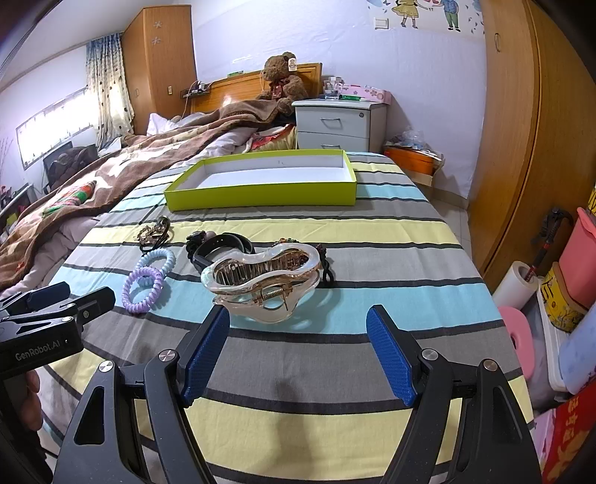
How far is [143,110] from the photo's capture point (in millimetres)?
1670

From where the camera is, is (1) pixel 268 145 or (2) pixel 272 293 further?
(1) pixel 268 145

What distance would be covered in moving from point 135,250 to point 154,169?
1.950 ft

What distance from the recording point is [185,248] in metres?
0.239

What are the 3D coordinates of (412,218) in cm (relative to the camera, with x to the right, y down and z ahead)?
(14.5, -3.9, 25.7)

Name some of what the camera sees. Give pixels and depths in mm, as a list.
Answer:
- box (261, 194): 285 mm

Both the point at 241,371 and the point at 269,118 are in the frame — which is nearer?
the point at 241,371

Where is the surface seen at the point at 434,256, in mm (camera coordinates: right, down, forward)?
(142, 7, 205)

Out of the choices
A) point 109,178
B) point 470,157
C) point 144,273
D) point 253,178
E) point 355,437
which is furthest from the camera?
point 470,157

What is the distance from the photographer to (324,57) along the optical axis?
3.643ft

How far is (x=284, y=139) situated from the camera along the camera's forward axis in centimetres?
108.7

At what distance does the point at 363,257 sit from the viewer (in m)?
0.213

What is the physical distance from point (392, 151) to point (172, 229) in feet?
3.906

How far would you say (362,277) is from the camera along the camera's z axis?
7.60 inches

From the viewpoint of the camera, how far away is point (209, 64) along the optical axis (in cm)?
156.8

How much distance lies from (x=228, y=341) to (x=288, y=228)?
5.65 inches

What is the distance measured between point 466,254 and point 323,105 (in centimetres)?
99.5

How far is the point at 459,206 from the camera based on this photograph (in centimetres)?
121.8
